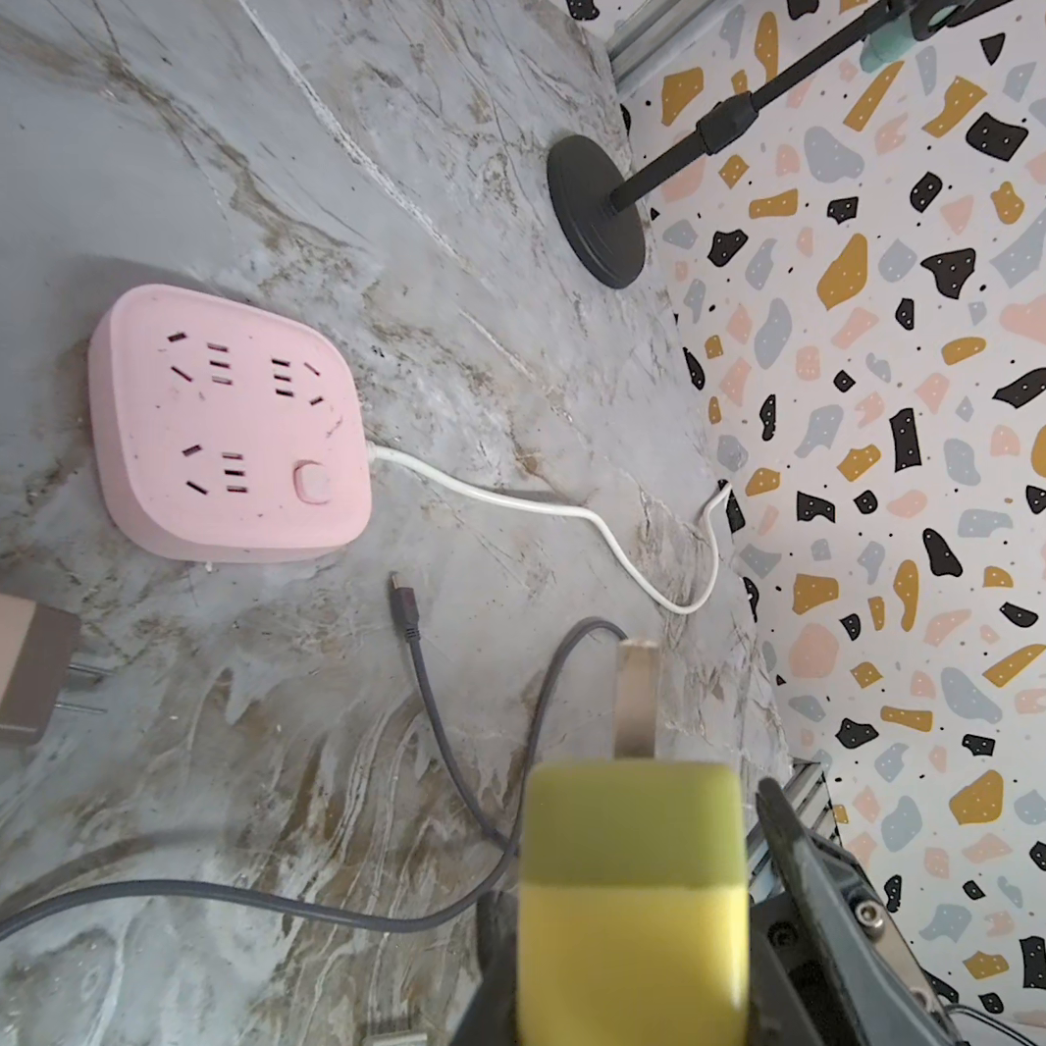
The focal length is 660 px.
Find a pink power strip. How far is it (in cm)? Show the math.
Location: (226, 403)
Opposite edges: (219, 298), (238, 561)
Size in pixels = √((238 - 219)² + (561 - 298)²) = 264 px
Real size ≈ 10.0 cm
Distance = focal length × real size / size in pixels = 660 × 10.0 / 264 = 25.0 cm
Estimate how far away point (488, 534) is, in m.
0.399
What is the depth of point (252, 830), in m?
0.267
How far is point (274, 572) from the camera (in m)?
0.294
